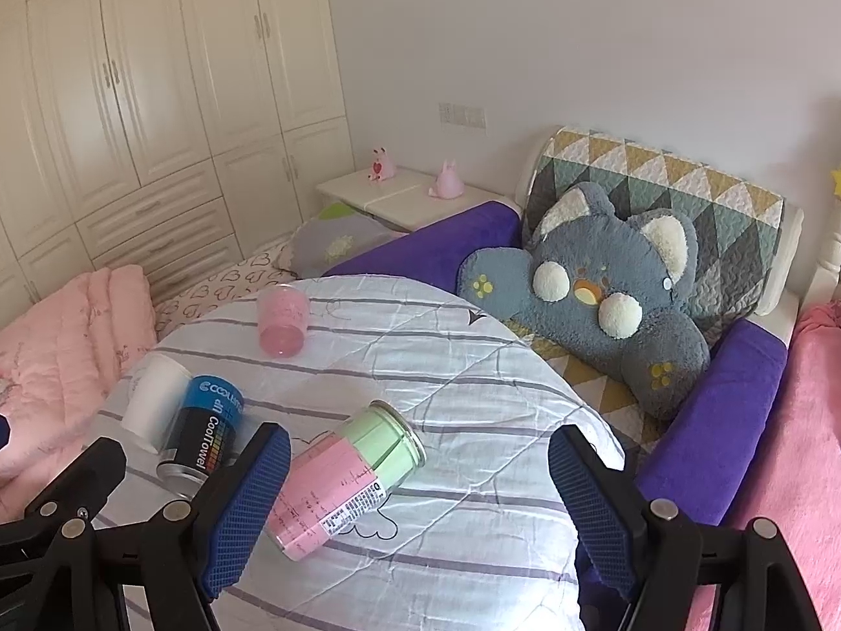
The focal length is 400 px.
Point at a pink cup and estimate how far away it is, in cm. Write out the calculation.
Location: (282, 304)
Edges: (283, 284), (283, 356)
Size in the image = 356 − 284 = 72 px
Real size ≈ 8.4 cm
Depth = focal length × real size ÷ size in the image = 400 × 8.4 ÷ 72 = 46.7 cm
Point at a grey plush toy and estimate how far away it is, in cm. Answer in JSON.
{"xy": [598, 284], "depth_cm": 75.2}
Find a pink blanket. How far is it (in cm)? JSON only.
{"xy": [95, 345], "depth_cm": 85.4}
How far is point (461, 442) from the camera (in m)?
0.331
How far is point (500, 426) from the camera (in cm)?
33.9
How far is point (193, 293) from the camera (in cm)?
147.6
